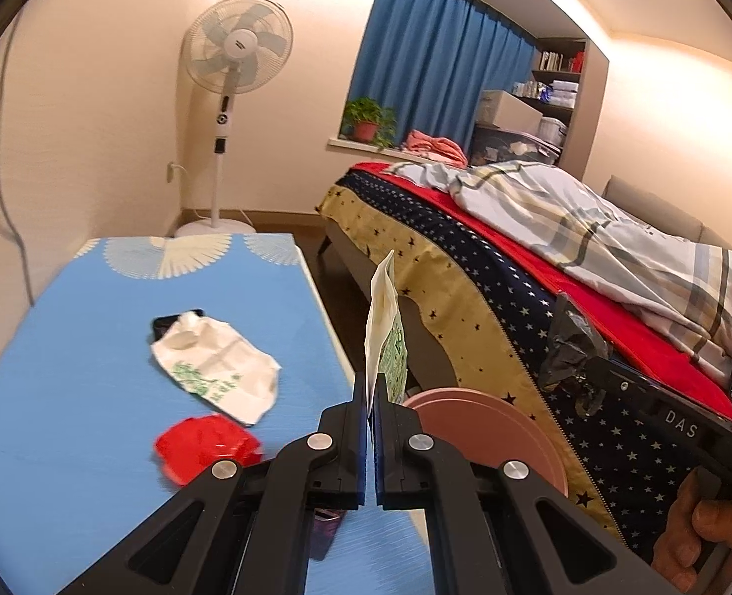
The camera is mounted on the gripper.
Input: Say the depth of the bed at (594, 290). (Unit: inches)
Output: Depth: 14.6in.
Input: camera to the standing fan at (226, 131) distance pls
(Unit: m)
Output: Depth: 1.059m.
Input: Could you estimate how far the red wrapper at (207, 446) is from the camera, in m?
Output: Close to 0.189m.
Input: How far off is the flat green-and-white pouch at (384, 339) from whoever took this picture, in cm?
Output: About 12.5cm.
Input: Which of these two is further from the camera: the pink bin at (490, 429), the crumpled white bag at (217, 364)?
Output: It would be the pink bin.
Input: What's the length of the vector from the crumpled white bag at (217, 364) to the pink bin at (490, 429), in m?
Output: My estimate is 0.373m.
